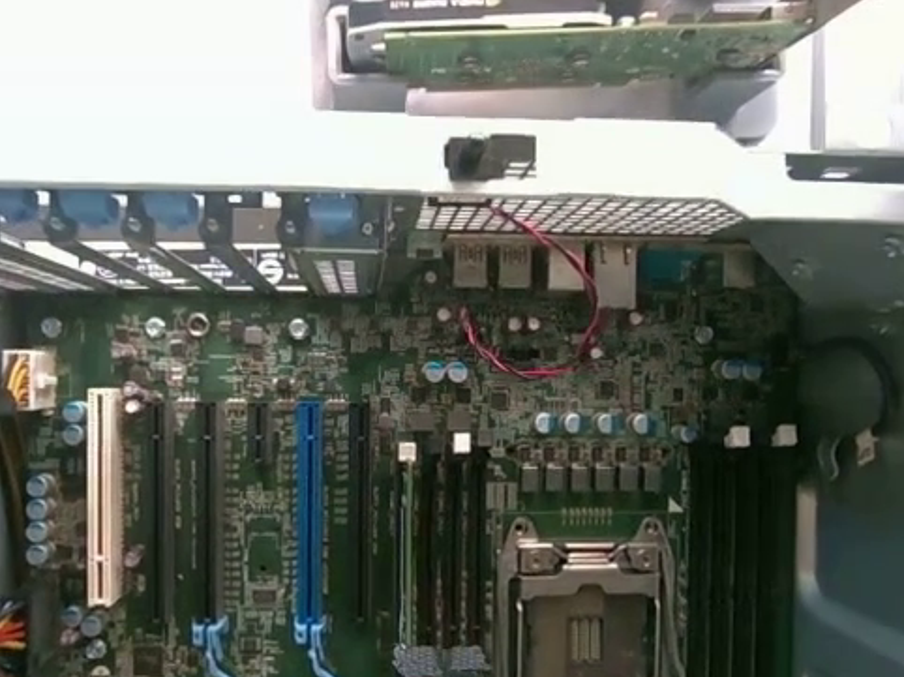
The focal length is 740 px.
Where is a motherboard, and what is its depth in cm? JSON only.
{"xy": [299, 499], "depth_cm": 30.3}
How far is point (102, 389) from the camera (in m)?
0.29
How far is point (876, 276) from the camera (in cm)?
22.3
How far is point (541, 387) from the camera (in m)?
0.31
